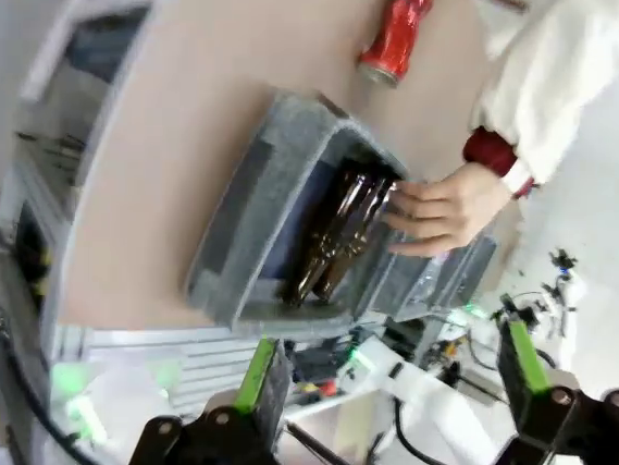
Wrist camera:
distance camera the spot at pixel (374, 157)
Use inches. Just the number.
18.3
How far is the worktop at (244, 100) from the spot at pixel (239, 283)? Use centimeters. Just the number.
16.2
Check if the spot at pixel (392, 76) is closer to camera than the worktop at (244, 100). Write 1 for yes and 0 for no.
0
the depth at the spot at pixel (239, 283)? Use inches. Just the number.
13.0
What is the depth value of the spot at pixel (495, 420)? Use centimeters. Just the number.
298.7
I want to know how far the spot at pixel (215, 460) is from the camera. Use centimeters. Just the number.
8.8
